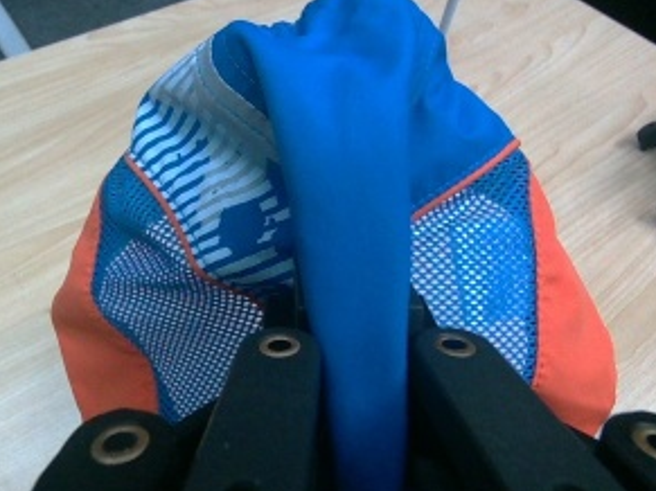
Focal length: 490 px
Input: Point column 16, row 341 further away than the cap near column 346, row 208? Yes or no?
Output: Yes
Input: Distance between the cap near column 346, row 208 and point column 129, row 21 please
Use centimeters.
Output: 46.2
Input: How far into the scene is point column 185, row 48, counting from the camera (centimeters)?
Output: 43.9
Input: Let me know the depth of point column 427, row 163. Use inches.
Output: 4.2
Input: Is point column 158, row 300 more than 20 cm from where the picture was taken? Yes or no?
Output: No
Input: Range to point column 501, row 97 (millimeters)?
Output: 457
